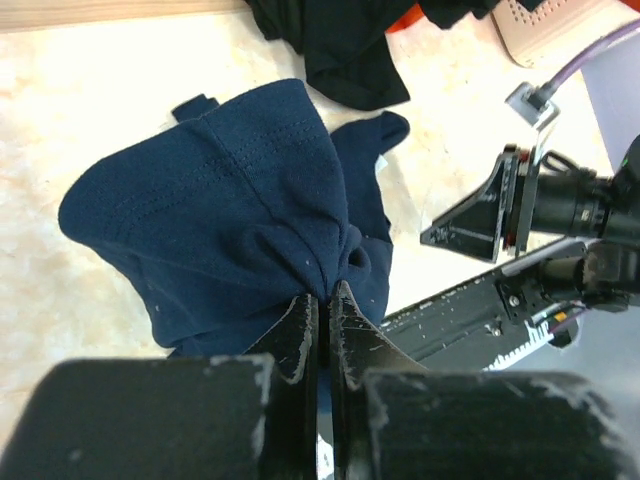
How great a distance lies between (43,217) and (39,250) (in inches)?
1.23

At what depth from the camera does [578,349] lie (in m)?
0.607

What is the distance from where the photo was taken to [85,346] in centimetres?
36.4

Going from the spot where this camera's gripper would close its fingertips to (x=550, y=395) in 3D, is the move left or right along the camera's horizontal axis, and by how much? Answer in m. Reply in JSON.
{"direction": "right", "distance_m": 0.018}

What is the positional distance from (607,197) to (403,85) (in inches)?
11.68

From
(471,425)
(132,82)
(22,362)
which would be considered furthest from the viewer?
(132,82)

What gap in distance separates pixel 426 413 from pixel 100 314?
1.350ft

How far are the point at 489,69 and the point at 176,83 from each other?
1.540 ft

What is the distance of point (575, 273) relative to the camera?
524 millimetres

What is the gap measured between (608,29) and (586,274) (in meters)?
0.351

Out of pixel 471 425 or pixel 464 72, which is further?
pixel 464 72

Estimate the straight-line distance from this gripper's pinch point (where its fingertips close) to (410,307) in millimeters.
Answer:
376

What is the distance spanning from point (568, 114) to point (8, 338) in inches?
32.84

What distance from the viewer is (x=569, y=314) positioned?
1.954ft

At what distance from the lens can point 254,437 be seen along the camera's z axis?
3.2cm

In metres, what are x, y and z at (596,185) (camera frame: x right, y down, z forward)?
(0.232, -0.047, 0.330)

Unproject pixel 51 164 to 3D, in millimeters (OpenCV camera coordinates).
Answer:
(-262, -73, 370)

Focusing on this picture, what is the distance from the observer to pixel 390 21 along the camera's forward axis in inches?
14.88

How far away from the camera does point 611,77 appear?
69.4cm

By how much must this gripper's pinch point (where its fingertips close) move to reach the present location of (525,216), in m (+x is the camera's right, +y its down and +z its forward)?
(0.178, -0.041, 0.198)

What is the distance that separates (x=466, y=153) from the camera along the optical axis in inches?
22.39

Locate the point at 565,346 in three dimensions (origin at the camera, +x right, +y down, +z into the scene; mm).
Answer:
(370, 163, 596)

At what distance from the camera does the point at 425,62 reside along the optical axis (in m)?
0.560

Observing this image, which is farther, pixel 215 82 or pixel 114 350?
pixel 215 82

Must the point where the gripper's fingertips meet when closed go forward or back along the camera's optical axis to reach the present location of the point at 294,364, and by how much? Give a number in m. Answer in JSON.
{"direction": "back", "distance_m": 0.076}

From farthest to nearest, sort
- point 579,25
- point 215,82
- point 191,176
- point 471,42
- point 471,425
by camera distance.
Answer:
point 471,42
point 579,25
point 215,82
point 191,176
point 471,425

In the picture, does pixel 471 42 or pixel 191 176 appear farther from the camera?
pixel 471 42
